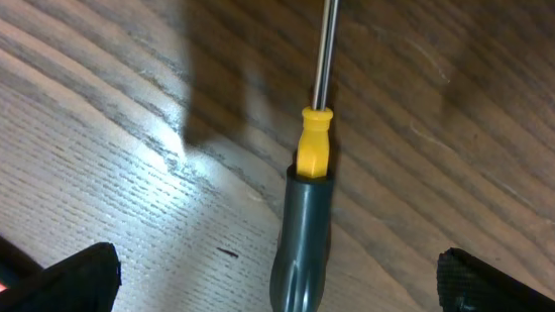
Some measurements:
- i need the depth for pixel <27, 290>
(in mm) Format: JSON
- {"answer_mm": 66}
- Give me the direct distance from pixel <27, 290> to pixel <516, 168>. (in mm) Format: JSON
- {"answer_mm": 163}
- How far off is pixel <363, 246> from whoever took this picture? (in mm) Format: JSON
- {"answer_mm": 149}
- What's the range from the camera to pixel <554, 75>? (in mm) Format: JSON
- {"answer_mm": 116}
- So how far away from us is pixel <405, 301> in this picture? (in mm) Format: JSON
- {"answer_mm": 164}
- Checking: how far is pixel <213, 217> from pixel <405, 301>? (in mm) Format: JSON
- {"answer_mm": 104}
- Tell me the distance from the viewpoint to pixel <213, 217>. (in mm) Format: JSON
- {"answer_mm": 143}
